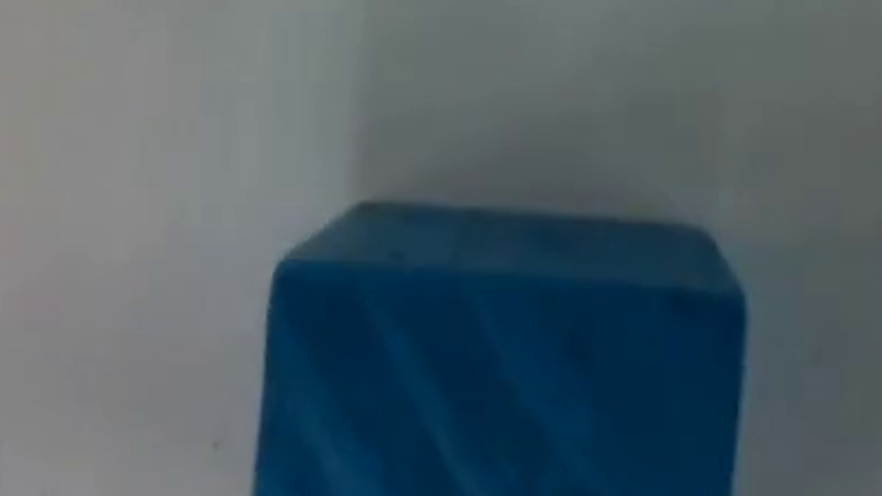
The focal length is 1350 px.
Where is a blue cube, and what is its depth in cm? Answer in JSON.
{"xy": [499, 399], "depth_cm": 14.0}
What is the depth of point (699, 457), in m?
0.140
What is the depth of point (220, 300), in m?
0.193
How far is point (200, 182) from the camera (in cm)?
19.3
